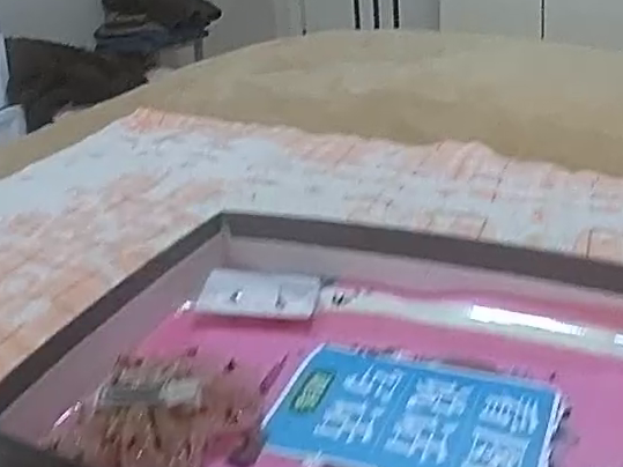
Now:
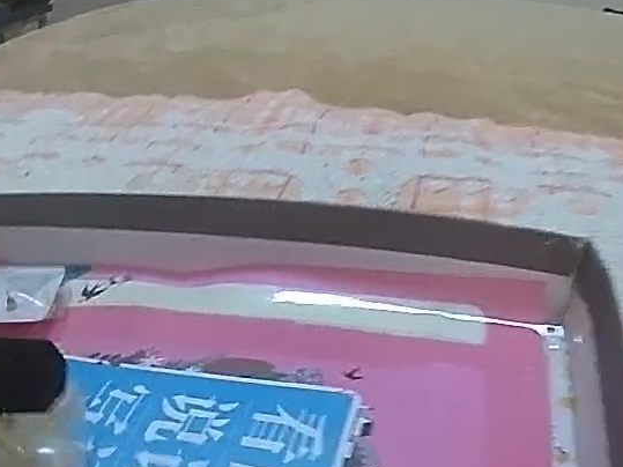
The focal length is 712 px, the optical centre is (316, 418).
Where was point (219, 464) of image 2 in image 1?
[464, 429]
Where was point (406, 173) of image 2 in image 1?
[579, 225]
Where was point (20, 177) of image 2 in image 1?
[247, 199]
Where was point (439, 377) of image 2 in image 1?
[614, 382]
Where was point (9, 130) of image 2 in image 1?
[221, 155]
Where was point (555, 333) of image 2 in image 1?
out of view
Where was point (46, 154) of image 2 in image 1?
[265, 181]
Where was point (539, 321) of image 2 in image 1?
out of view
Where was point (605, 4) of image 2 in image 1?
out of view
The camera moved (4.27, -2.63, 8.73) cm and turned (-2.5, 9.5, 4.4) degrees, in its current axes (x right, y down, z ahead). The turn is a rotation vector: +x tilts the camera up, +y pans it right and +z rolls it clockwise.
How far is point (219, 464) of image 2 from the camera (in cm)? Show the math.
In image 1: (464, 429)
Lens distortion: small
Corrected for the turn = (464, 429) rotated by (2.5, -9.5, -4.4) degrees = (343, 391)
Disparity in x = 343 - 219 = 124 px
Pixels from centre = 343 - 316 = 27 px
Depth = (focal length * move right - pixels from centre * move ahead) / disparity = (712 * 4.27 - 27 * 8.73) / 124 = (3040.24 - 235.71) / 124 = 2804.53 / 124 = 22.6 cm
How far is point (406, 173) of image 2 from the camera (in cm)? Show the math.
In image 1: (579, 225)
Lens distortion: too large to triangulate
Depth by eye ~ 38.8 cm
